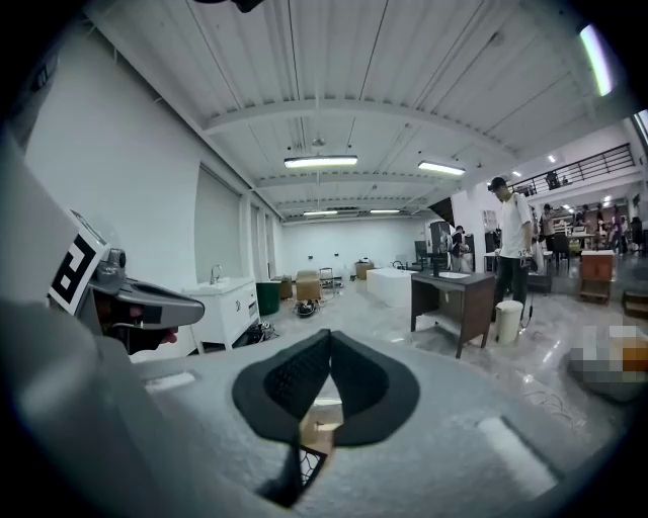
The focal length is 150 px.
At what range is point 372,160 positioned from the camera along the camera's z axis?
2866mm

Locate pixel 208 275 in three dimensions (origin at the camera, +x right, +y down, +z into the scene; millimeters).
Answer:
(-1839, 357, 2002)

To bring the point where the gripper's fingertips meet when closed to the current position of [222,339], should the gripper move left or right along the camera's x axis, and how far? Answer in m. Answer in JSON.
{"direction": "left", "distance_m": 1.145}

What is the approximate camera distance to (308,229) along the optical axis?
5.219 m

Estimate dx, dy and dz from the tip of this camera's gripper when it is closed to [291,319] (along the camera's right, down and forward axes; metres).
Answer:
(-0.642, 1.137, 2.462)

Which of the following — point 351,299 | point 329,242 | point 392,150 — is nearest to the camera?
point 392,150

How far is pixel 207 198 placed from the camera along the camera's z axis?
203.0 centimetres

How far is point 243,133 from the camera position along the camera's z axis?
1776mm

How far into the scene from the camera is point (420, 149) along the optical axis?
2.374m

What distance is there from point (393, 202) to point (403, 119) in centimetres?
370.0

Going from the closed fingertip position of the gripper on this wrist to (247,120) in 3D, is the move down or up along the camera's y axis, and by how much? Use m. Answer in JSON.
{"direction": "up", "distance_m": 1.649}

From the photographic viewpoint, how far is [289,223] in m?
5.123

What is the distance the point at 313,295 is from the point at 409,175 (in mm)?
3990

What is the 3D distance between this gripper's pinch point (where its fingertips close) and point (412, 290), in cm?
195.9

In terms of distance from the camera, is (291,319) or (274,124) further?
(291,319)

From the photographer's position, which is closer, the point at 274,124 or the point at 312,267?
the point at 274,124

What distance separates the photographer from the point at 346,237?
528.8cm

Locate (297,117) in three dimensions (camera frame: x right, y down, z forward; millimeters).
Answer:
(-417, -1850, 1684)

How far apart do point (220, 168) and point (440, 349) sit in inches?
157.76

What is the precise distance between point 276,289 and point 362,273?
136.31 inches

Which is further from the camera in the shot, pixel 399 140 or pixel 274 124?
pixel 399 140

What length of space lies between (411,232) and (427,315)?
14.320 feet

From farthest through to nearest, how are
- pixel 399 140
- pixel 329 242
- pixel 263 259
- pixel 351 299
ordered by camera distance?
pixel 329 242, pixel 263 259, pixel 351 299, pixel 399 140

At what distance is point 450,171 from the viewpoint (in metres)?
2.511

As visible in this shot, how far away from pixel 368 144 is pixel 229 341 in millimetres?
3555

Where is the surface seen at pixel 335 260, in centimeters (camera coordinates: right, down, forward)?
(28.3, 27.6, 530.5)

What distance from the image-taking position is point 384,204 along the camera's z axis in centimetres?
496.6
